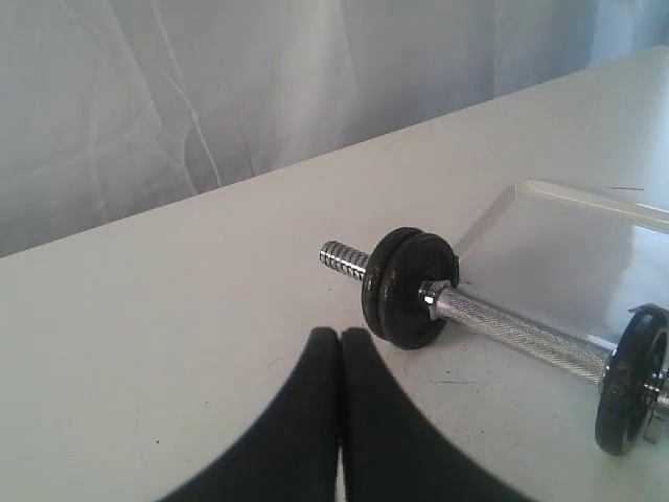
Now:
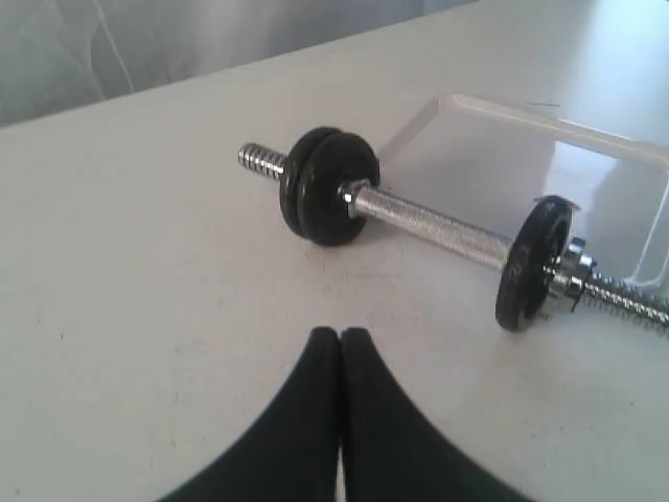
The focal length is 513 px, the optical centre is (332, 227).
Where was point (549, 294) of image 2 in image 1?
[654, 415]
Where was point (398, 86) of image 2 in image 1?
[472, 173]
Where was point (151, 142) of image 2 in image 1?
[235, 234]
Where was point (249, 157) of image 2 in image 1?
[330, 255]
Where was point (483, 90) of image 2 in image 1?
[561, 176]
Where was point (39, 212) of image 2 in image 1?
[135, 306]
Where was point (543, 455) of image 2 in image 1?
out of view
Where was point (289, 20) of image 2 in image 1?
[362, 112]
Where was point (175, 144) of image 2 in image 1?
[257, 236]
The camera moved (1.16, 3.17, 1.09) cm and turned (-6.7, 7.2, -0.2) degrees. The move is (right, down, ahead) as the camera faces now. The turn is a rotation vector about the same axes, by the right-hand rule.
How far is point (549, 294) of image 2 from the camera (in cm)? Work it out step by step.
Match in image 1: (654, 415)
Lens distortion: small
Without the rotation = (654, 415) rotated by (6.7, -7.2, 0.2) degrees = (561, 341)
Shift in y = 341 - 294 = 47 px
Pixels from centre = 341 - 227 = 114 px
Depth = (focal length * move down - pixels from centre * move ahead) / shift = (513 * 3.17 - 114 * 1.09) / 47 = (1626.21 - 124.26) / 47 = 1501.95 / 47 = 32.0 cm
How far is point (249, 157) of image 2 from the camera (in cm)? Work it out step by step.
Match in image 1: (330, 255)
Lens distortion: small
Without the rotation = (330, 255) rotated by (6.7, -7.2, 0.2) degrees = (265, 195)
Shift in y = 195 - 157 = 38 px
Pixels from centre = 195 - 227 = -32 px
Depth = (focal length * move down - pixels from centre * move ahead) / shift = (513 * 3.17 - (-32) * 1.09) / 38 = (1626.21 - (-34.88)) / 38 = 1661.09 / 38 = 43.7 cm
